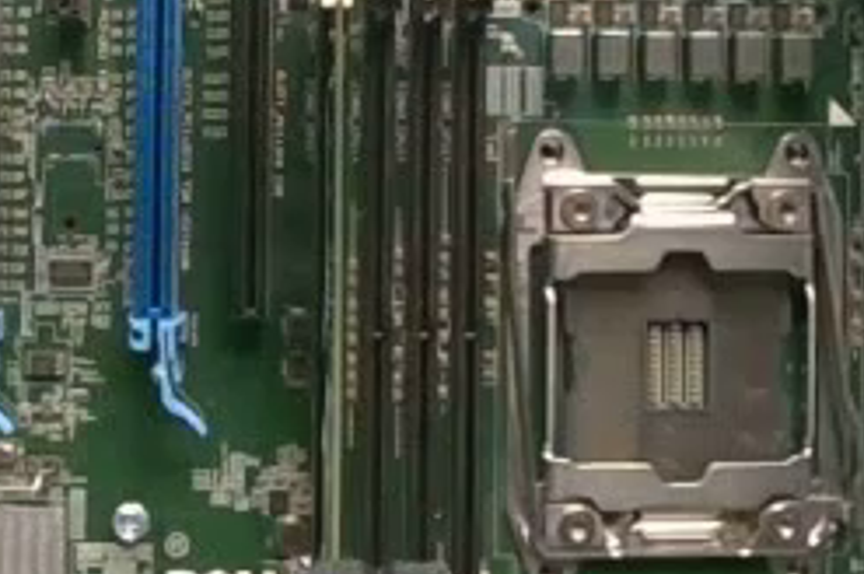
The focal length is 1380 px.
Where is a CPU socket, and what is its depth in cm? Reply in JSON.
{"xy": [673, 355], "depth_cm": 31.1}
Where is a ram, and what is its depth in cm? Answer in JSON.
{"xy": [337, 278], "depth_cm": 30.9}
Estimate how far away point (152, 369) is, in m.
0.308
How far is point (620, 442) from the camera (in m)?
0.309
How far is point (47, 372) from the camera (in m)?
0.307
